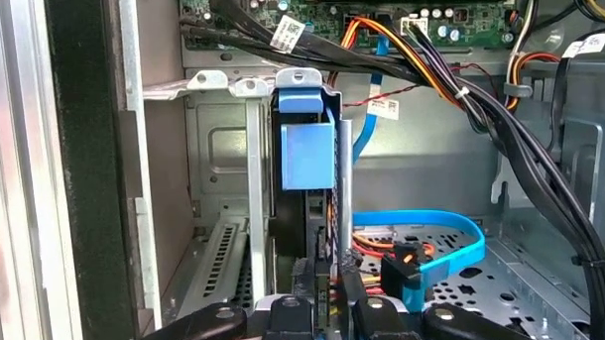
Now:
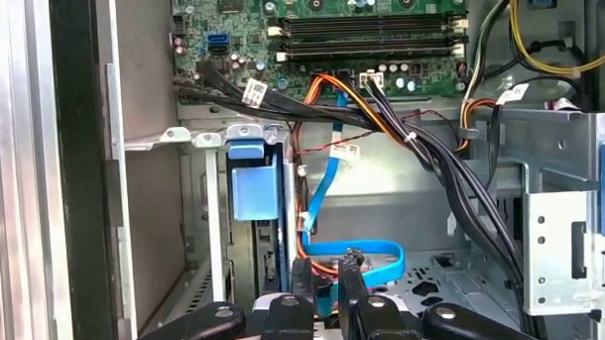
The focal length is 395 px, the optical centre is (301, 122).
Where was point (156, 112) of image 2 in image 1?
[162, 56]
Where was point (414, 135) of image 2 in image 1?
[466, 90]
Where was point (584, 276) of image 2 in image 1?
out of view
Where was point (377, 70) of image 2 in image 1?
[420, 15]
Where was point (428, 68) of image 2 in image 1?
[474, 16]
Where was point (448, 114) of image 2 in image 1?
[492, 69]
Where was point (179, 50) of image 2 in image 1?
out of view
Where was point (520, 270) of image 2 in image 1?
[595, 245]
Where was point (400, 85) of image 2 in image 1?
[442, 34]
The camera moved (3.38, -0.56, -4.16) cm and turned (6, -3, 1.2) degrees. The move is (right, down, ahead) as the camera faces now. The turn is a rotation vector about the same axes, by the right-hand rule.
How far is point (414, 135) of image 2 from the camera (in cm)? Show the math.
In image 1: (466, 90)
Lens distortion: small
With the camera's turn undone = (466, 90) rotated by (-6, 3, -1.2) degrees = (490, 127)
Parallax in x = 490 - 414 = 76 px
Pixels from centre = 490 - 301 = 189 px
Depth = (focal length * move right - pixels from centre * move ahead) / parallax = (395 * 3.38 - 189 * (-4.16)) / 76 = (1335.1 - (-786.24)) / 76 = 2121.34 / 76 = 27.9 cm
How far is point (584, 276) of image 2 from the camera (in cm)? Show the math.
In image 1: out of view, so can't triangulate
Estimated depth ≈ 19.0 cm
